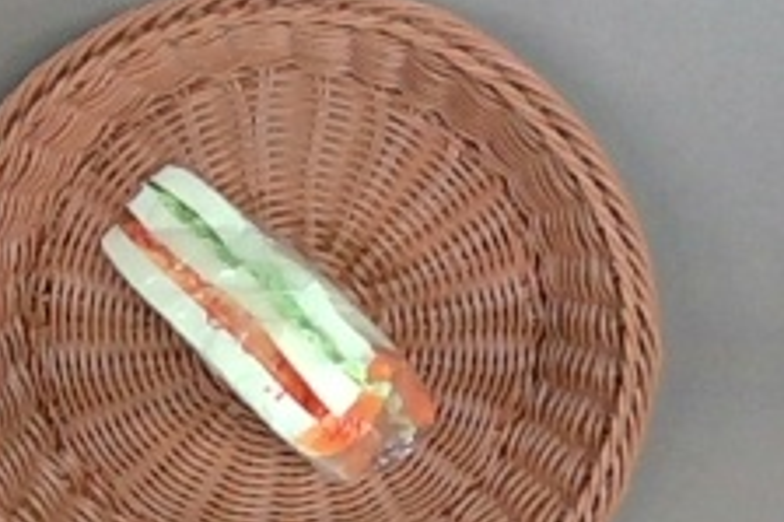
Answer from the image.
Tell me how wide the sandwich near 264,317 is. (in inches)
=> 2.0
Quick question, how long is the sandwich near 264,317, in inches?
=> 5.9
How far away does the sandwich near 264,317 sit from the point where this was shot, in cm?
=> 48.7
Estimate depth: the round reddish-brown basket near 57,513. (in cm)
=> 57.5
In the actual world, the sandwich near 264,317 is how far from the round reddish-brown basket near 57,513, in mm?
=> 152
